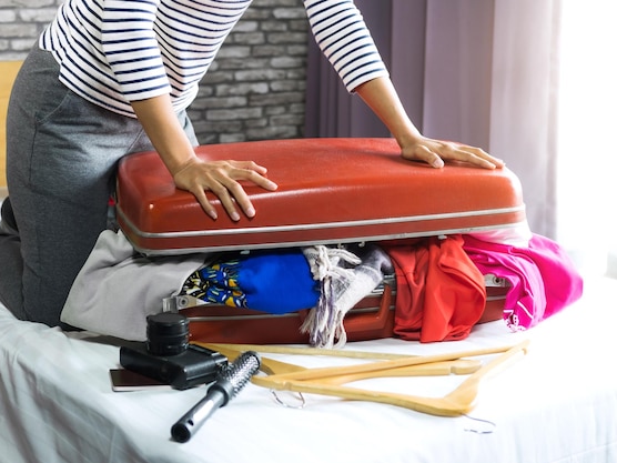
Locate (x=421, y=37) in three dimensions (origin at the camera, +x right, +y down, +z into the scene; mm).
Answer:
(381, -656, 3186)

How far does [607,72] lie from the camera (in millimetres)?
2446

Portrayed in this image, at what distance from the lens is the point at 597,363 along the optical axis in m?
1.41

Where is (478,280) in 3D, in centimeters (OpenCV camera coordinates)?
(27, 8, 147)

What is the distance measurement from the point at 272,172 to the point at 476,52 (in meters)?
1.59

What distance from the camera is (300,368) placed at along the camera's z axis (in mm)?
1349

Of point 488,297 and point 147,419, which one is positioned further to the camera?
point 488,297

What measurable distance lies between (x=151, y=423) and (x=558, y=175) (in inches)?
68.1

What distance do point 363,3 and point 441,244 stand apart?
7.02 ft

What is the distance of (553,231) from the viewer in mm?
2628

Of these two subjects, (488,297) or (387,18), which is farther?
(387,18)

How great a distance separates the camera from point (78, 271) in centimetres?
165

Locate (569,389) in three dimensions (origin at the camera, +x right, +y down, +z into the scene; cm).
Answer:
(36, 22, 132)

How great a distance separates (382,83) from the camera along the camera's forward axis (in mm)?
1690

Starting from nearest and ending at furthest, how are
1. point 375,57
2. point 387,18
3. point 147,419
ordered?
point 147,419
point 375,57
point 387,18

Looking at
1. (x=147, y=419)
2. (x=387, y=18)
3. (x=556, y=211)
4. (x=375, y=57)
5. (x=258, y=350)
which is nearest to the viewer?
(x=147, y=419)

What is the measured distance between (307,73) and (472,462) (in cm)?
280

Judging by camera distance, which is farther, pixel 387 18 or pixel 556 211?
pixel 387 18

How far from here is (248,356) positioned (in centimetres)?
135

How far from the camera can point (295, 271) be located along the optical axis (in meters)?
1.41

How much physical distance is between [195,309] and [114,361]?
144 mm

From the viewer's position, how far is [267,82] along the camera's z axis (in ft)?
12.4

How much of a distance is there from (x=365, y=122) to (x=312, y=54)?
0.44 metres
